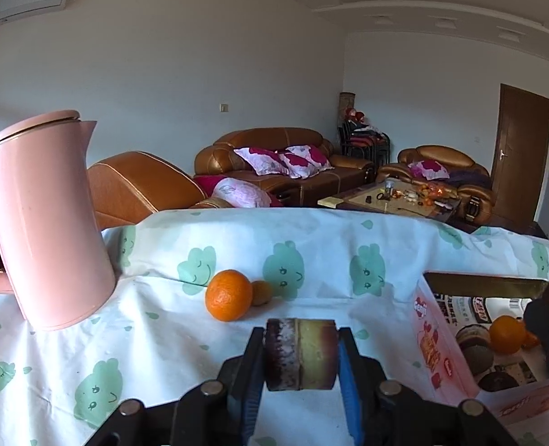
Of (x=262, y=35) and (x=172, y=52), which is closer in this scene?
(x=172, y=52)

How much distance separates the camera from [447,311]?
23.2 cm

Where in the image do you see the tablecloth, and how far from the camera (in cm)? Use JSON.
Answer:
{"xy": [174, 364], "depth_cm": 18.6}

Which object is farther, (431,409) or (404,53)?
(404,53)

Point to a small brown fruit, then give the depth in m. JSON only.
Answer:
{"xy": [262, 293], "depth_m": 0.263}

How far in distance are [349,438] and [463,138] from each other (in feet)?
14.751

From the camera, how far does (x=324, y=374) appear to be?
0.095m

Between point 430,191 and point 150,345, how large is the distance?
2221 mm

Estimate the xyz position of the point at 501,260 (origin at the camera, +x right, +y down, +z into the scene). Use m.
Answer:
(0.287, 0.035, 0.262)

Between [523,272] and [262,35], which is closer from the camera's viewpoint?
[523,272]

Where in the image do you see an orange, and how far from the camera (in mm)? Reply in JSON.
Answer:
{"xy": [229, 295], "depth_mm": 230}

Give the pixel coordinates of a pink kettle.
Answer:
[45, 224]

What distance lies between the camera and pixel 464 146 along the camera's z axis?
11.034 feet

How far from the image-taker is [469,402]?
0.053m

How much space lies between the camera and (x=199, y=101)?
246.6cm

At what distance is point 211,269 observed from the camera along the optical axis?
0.298m

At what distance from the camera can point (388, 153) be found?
161.20 inches

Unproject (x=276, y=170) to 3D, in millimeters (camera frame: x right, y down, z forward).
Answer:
(15, -467, 2411)

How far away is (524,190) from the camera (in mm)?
2904

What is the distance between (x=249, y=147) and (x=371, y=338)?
8.652 feet

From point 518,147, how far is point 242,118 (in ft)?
12.861
